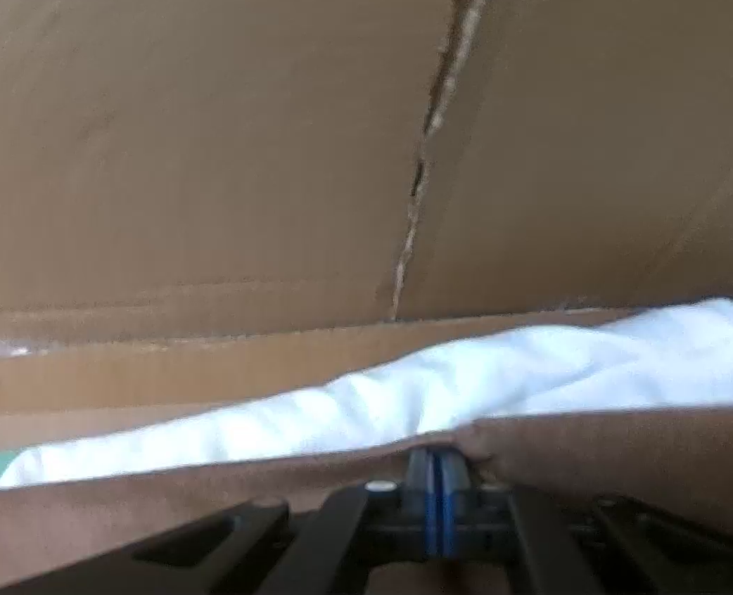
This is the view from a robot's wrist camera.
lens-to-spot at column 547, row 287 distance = 20.8 cm.
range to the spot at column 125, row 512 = 12.7 cm.
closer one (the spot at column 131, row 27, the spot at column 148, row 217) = The spot at column 131, row 27.
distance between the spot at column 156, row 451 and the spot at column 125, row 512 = 3.1 cm.
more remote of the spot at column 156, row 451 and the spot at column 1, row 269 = The spot at column 1, row 269.
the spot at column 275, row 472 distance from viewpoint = 14.2 cm.
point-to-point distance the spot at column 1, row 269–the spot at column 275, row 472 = 15.7 cm.
